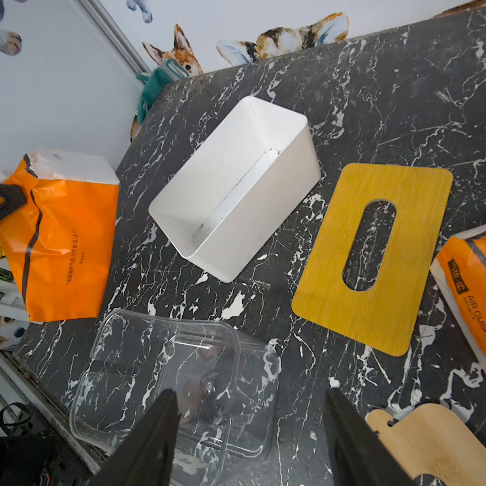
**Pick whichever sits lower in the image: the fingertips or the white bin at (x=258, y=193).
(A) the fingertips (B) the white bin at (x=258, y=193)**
(A) the fingertips

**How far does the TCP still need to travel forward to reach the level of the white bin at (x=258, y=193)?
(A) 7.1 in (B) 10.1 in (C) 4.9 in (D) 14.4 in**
(B) 10.1 in

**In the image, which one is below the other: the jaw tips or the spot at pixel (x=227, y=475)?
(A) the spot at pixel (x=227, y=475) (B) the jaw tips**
(A) the spot at pixel (x=227, y=475)

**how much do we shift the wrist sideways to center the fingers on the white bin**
0.2 in right

